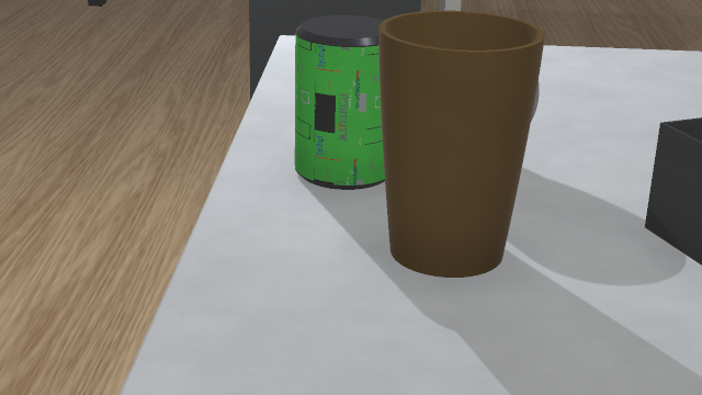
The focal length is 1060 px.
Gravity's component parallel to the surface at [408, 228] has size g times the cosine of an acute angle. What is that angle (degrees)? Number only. 6
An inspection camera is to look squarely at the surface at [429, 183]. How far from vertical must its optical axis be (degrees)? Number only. 85
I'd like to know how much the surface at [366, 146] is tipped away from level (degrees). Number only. 90
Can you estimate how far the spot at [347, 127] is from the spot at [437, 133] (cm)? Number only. 15.0
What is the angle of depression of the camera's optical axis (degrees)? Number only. 23
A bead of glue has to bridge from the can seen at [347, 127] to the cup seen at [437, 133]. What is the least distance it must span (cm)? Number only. 6.2
